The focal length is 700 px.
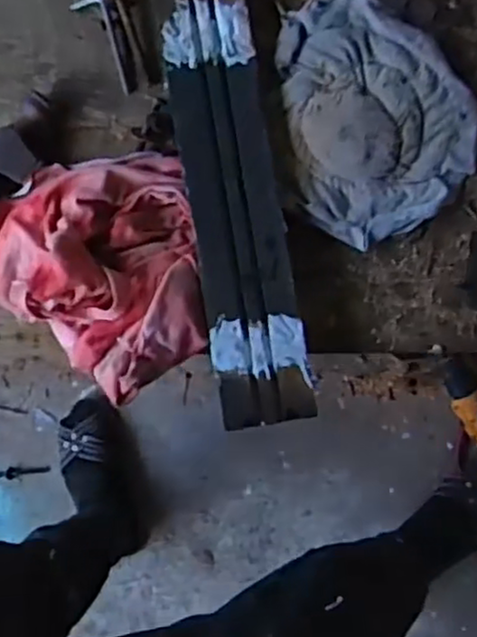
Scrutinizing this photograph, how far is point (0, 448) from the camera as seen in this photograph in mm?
1238

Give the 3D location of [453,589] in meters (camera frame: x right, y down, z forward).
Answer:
(0.336, 0.423, 1.052)

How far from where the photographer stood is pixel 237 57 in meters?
0.523

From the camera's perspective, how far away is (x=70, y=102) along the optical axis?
1.858 feet

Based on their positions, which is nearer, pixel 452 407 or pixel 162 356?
pixel 162 356

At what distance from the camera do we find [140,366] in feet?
1.707

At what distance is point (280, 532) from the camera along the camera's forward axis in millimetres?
1120

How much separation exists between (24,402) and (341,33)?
2.956 ft

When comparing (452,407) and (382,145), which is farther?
(452,407)

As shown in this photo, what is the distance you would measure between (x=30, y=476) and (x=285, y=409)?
84.8 centimetres

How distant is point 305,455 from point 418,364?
234 millimetres

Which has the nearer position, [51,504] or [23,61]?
[23,61]

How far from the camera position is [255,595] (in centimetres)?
60.1

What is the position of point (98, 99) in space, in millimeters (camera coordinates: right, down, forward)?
(-110, -173, 566)

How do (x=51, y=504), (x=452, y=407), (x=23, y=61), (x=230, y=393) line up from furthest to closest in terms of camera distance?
(x=51, y=504) > (x=452, y=407) > (x=23, y=61) > (x=230, y=393)

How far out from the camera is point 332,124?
517mm

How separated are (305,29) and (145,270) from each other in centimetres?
22.0

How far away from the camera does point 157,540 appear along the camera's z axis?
3.852 ft

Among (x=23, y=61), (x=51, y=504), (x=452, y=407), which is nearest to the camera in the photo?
(x=23, y=61)

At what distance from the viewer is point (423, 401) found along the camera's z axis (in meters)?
1.050

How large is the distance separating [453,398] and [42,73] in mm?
719

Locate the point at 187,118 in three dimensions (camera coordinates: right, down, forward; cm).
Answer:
(-3.7, -14.8, 52.3)

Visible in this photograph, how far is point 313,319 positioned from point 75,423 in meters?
0.722
